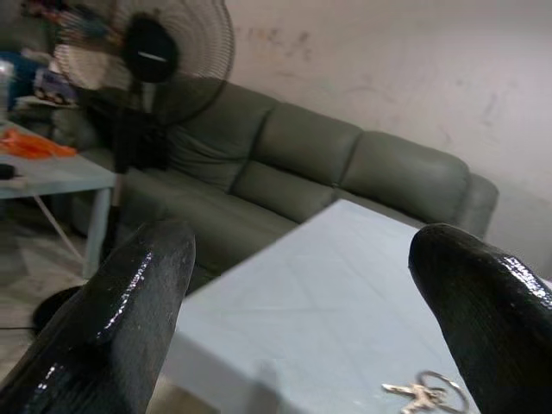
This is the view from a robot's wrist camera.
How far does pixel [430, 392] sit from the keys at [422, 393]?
1.1 centimetres

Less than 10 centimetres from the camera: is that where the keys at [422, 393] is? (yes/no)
no

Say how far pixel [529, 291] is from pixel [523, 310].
0.4 centimetres

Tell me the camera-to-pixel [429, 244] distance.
9.3 centimetres

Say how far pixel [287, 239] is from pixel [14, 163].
105.6 centimetres

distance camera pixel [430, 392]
29.7 centimetres

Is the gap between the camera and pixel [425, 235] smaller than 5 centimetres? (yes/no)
no

